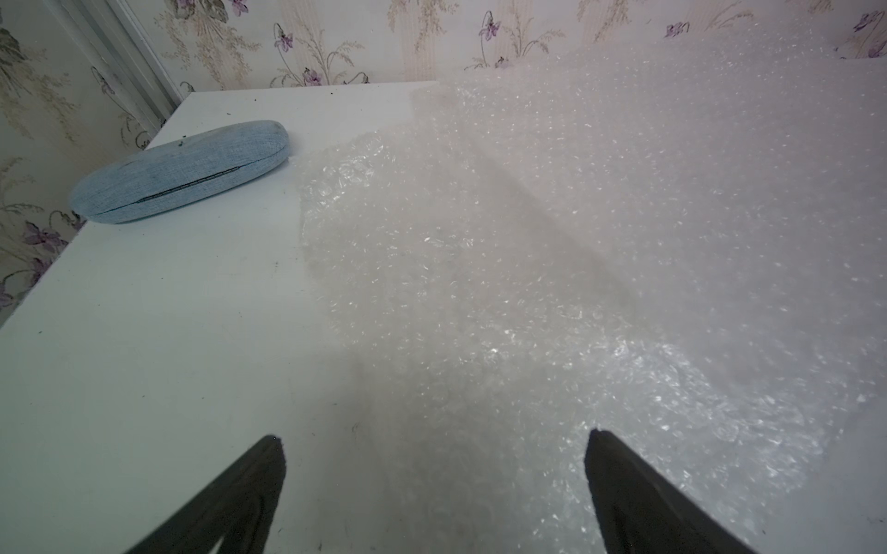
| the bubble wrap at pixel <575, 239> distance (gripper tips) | 6.6 in |
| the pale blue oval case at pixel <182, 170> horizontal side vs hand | left |
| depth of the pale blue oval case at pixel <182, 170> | 9.8 in |
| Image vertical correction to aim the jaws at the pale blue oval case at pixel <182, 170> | up |
